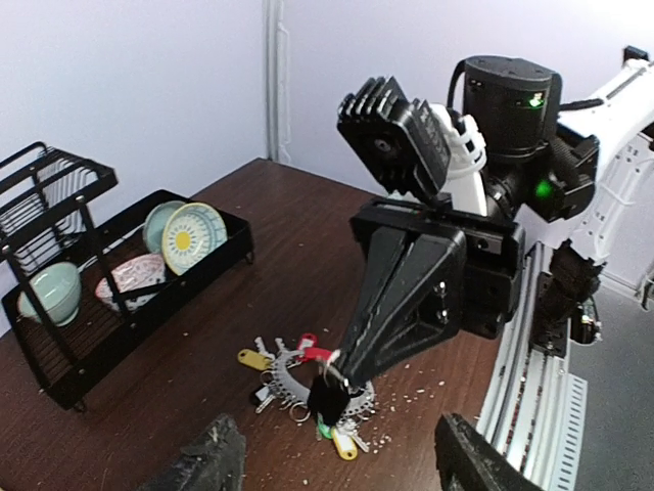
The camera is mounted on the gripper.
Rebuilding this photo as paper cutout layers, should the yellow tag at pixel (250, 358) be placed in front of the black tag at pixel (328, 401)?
no
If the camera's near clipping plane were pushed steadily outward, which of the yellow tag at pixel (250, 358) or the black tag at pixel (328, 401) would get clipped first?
the black tag
